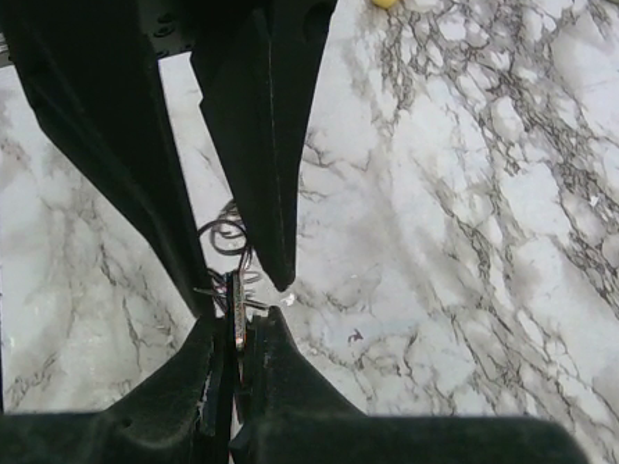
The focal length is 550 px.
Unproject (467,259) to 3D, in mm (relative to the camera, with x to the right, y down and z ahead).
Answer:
(101, 18, 359)

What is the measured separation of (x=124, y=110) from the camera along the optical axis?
4.21 inches

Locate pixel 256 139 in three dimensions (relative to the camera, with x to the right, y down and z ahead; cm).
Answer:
(-1.3, -2.2, 13.2)

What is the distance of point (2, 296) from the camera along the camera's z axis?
1.055 ft

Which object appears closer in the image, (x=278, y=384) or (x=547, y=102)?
(x=278, y=384)

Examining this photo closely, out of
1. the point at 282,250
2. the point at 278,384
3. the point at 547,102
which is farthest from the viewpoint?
the point at 547,102

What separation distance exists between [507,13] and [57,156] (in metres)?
0.371

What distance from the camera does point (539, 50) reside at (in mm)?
444

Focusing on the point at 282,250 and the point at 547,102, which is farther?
the point at 547,102

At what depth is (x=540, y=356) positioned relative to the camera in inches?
13.18

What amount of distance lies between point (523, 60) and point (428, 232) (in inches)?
6.96

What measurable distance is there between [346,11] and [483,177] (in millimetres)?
177

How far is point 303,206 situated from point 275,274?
0.209 m

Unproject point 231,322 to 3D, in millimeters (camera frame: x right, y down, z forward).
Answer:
(-18, 21, 125)

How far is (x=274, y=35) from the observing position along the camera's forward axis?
0.378 ft

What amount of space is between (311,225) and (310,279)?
38mm

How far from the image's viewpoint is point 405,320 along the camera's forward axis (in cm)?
33.7

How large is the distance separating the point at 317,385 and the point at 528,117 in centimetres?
37.8

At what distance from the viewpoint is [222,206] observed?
1.179 feet

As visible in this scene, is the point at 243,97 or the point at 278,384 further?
the point at 243,97

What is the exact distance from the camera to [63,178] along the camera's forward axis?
1.181ft

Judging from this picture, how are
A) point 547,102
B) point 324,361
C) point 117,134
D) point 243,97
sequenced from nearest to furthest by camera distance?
point 117,134
point 243,97
point 324,361
point 547,102

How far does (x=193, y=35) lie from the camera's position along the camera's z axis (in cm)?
14.7
